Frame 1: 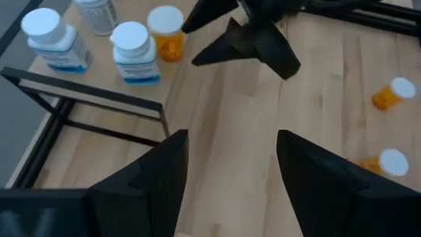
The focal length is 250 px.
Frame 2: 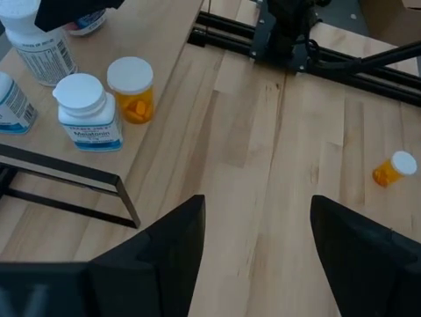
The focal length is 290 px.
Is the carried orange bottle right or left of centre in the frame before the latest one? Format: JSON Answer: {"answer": "right"}
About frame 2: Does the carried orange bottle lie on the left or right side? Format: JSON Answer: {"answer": "left"}
